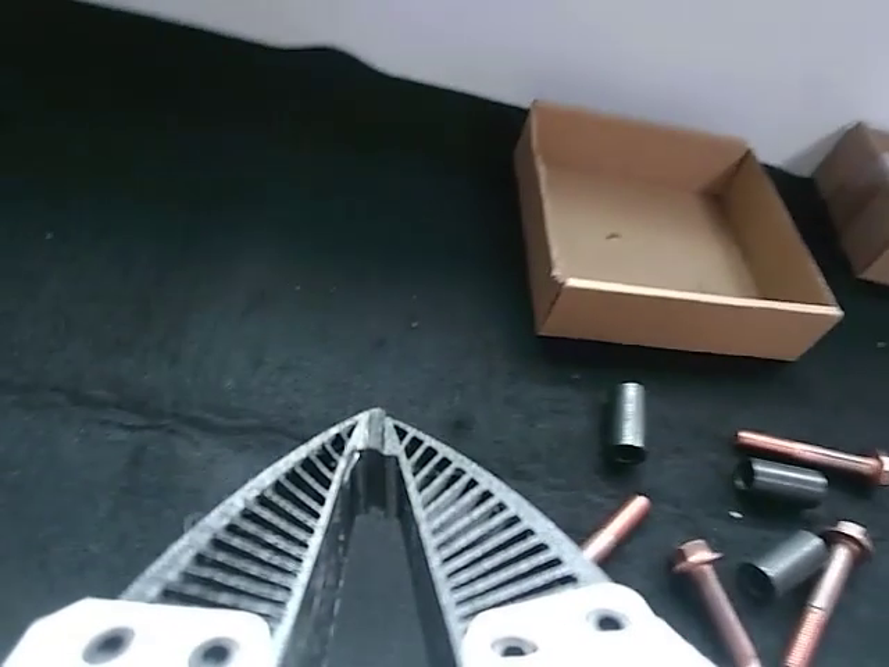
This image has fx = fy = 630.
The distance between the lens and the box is 12.0 in.
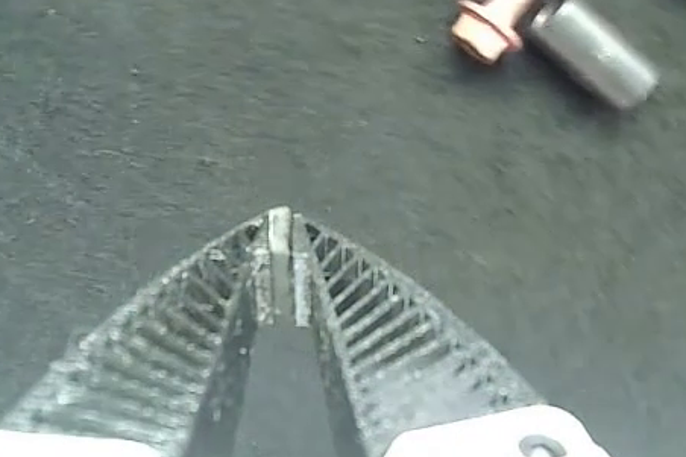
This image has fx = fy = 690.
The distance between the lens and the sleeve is 7.4 in.
